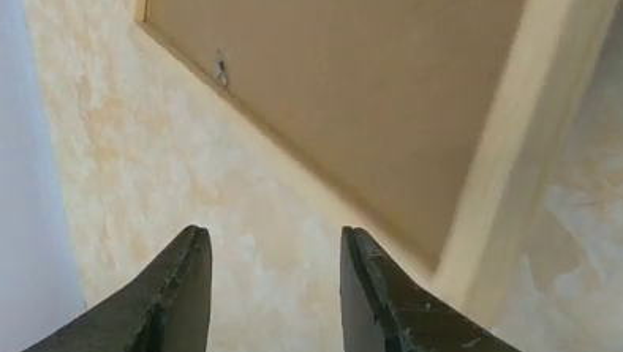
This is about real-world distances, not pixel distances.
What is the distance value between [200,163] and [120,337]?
15.25 inches

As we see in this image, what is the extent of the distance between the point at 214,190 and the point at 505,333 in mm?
217

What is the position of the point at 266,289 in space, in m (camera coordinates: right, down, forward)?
(-0.030, 0.074, 0.445)

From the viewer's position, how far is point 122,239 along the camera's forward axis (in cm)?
56.1

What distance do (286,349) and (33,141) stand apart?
0.35 metres

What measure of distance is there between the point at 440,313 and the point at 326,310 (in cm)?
31.6

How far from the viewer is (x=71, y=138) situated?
0.59 m

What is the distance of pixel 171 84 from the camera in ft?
1.56

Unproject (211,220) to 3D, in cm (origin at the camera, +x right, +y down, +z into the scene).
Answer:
(-7.0, 3.1, 47.2)

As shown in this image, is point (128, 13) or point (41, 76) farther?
point (41, 76)

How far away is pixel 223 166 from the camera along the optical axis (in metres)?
0.45

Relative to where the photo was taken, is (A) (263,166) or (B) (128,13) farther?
(B) (128,13)

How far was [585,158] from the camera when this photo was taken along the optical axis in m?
0.29

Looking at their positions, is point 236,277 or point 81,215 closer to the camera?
point 236,277

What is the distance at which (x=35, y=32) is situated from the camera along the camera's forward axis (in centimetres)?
60.5

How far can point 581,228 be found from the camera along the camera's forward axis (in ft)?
0.96

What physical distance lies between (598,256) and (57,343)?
0.840ft

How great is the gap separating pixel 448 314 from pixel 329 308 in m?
0.31

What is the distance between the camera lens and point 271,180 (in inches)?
16.65

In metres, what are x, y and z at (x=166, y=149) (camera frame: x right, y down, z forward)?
(-0.106, -0.020, 0.493)

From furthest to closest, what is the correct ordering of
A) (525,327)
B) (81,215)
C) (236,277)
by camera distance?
(81,215) > (236,277) > (525,327)

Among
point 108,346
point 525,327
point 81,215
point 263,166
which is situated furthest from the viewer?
point 81,215

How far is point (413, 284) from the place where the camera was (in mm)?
113
